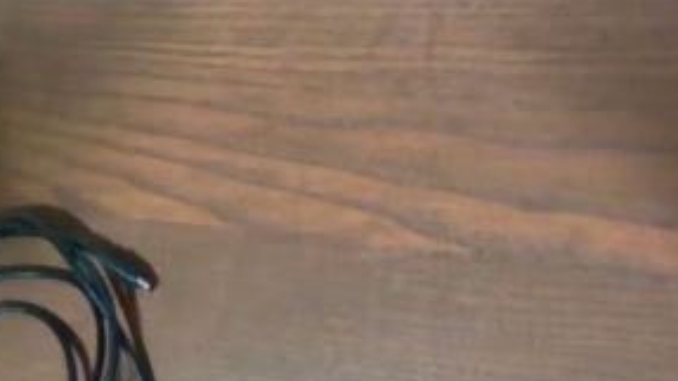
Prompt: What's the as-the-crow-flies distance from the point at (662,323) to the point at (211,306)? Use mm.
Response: Best guess: 179 mm.

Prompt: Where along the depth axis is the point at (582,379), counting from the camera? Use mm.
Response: 298 mm or so.

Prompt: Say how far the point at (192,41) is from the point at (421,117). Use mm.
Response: The distance is about 124 mm.

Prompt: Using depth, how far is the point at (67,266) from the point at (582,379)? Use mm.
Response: Roughly 238 mm.

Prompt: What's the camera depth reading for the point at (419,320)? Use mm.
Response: 318 mm.

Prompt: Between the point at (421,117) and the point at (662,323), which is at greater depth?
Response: the point at (421,117)

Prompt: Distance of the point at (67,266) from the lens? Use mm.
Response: I'd say 369 mm.

